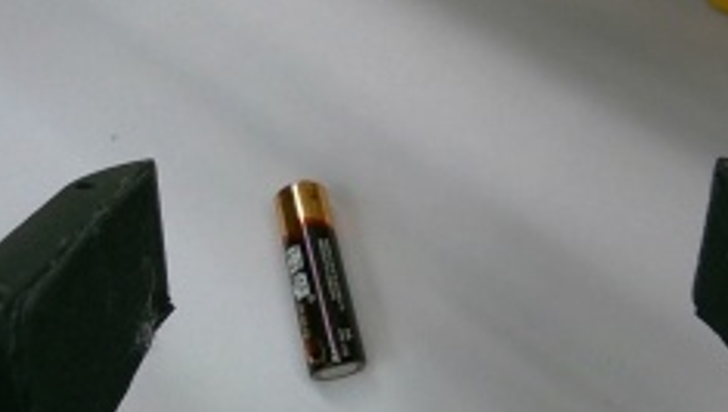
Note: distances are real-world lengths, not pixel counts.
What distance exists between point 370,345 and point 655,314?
0.228ft

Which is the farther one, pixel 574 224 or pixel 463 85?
pixel 463 85

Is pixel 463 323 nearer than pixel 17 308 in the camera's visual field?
No

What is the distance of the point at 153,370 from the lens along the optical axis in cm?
17.3

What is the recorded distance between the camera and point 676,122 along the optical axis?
186mm

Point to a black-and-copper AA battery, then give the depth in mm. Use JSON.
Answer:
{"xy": [320, 280], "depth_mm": 165}

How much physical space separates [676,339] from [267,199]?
11.0cm

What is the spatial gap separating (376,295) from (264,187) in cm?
4.5

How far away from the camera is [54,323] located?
7.0 centimetres

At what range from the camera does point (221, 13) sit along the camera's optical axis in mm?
222

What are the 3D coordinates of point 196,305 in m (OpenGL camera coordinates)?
(-0.043, -0.025, -0.179)

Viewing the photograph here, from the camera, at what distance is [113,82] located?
0.21 meters

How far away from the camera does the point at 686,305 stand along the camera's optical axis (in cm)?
16.4

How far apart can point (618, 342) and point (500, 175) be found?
2.05 inches

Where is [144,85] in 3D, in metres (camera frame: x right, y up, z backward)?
(-0.070, 0.039, -0.213)

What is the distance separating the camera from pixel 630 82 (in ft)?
0.63

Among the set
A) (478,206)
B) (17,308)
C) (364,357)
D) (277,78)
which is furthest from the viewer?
(277,78)

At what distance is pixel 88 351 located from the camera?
0.252 ft
